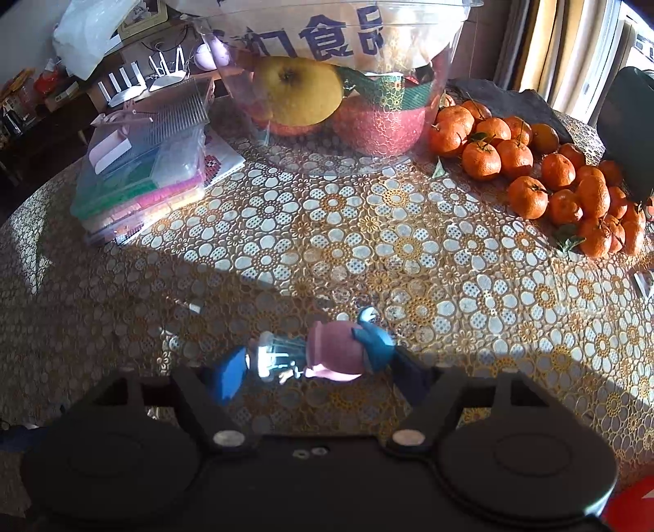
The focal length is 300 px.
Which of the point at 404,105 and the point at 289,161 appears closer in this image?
the point at 404,105

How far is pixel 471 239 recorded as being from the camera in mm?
203

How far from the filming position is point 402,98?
19.2 cm

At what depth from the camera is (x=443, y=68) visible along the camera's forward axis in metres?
0.181

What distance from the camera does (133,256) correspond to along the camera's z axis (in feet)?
0.739

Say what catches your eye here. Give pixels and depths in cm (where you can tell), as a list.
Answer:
- clear fruit bowl (433, 94)
- small toy (331, 352): 13.4 cm

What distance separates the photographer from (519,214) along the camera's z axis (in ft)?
0.672

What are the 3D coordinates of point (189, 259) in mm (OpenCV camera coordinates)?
(-99, -15, 216)

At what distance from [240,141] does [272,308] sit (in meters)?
0.188

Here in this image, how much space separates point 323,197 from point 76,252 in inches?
10.12

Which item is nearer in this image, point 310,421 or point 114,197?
point 310,421

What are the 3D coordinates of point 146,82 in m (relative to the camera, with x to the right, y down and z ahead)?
(-0.939, -1.059, 1.190)

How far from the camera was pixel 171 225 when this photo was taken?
9.31 inches

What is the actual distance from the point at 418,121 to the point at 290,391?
220 millimetres

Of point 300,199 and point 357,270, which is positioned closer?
point 357,270

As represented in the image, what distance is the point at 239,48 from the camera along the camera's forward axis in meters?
0.152

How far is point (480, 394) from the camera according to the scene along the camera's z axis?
0.075 metres

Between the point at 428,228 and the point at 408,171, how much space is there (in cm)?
6.2
